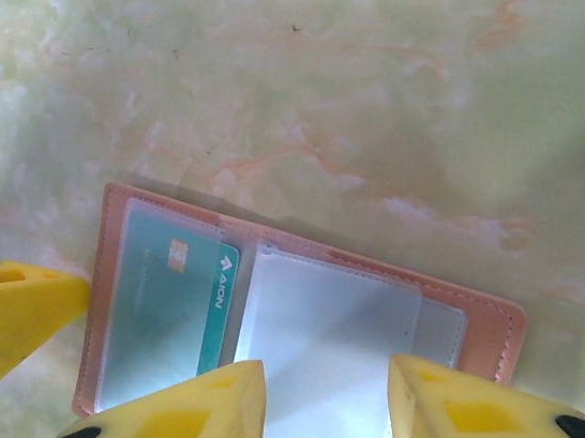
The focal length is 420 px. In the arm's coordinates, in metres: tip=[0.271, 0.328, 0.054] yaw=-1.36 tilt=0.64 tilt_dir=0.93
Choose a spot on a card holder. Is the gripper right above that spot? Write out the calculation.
Card holder: at (468, 330)
Spot straight below the gripper: (378, 336)
Offset right in the picture ≈ 0.025 m
Offset up in the picture ≈ 0.003 m
Picture right, in the arm's axes = (cos(yaw), sin(yaw)) = (cos(-1.36), sin(-1.36)) = (0.209, -0.978)
Picture up, in the arm's axes = (-sin(yaw), cos(yaw)) = (0.978, 0.209)
Move = offset right × picture right + offset up × picture up = 0.025 × (0.209, -0.978) + 0.003 × (0.978, 0.209) = (0.008, -0.024) m
New position = tip + move = (0.271, 0.328) + (0.008, -0.024) = (0.279, 0.304) m
Distance to move = √(0.008² + (-0.024)²) = 0.025 m
Lined up (within 0.02 m)? 0.025 ≥ 0.02, so no
